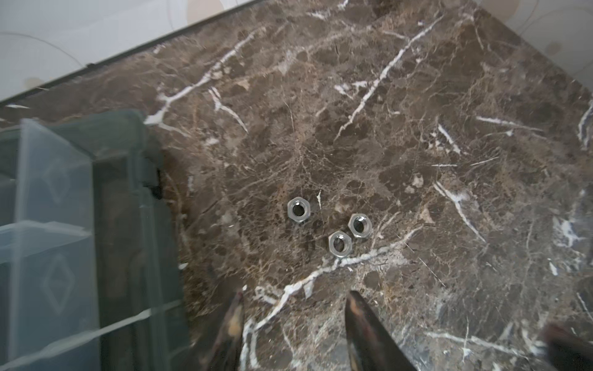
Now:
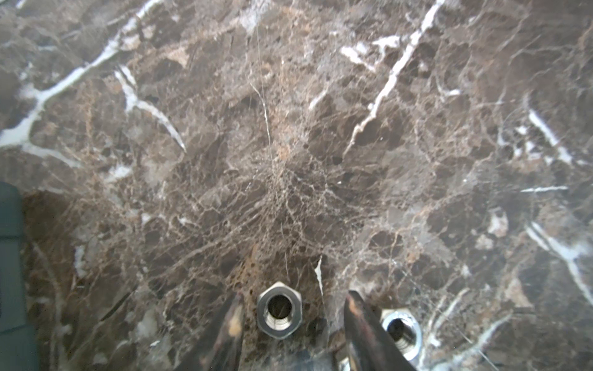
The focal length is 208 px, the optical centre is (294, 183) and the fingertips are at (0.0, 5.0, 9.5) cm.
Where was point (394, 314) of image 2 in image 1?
[358, 215]
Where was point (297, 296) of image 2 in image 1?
[307, 205]
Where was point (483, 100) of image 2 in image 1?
[413, 117]
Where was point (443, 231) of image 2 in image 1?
[387, 182]
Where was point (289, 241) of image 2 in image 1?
[303, 181]
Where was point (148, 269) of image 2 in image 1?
[227, 190]
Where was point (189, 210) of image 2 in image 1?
[249, 162]
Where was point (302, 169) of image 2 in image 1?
[311, 146]
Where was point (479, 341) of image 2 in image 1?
[404, 238]
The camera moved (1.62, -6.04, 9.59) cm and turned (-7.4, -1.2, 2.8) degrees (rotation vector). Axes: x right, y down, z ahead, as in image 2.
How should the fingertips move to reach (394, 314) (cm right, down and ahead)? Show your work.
In image 1: (358, 215)
Lens distortion: small
Without the rotation = (358, 215) rotated by (7.4, 1.2, -2.8) degrees = (363, 185)
Shift in y = 185 - 314 = -129 px
Pixels from centre = 185 - 183 = 2 px
Depth = (focal length * move down - pixels from centre * move ahead) / shift = (208 * (-6.04) - 2 * 9.59) / (-129) = (-1256.32 - 19.18) / (-129) = -1275.5 / (-129) = 9.9 cm
Right of the camera ~ 4.8 cm
Down from the camera ~ 5.9 cm
Offset = (right, down, depth) - fingertips = (4.8, 5.9, 9.9) - (0.0, 5.0, 9.5) = (4.8, 0.9, 0.4) cm
Is that point where the fingertips would close? maybe
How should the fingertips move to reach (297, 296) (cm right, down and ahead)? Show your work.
In image 1: (307, 205)
Lens distortion: small
Without the rotation = (307, 205) rotated by (7.4, 1.2, -2.8) degrees = (312, 177)
Shift in y = 177 - 296 = -119 px
Pixels from centre = 177 - 183 = -6 px
Depth = (focal length * move down - pixels from centre * move ahead) / shift = (208 * (-6.04) - (-6) * 9.59) / (-119) = (-1256.32 - (-57.54)) / (-119) = -1198.78 / (-119) = 10.1 cm
Right of the camera ~ 0.2 cm
Down from the camera ~ 5.1 cm
Offset = (right, down, depth) - fingertips = (0.2, 5.1, 10.1) - (0.0, 5.0, 9.5) = (0.2, 0.1, 0.6) cm
Is that point where the fingertips would close? yes
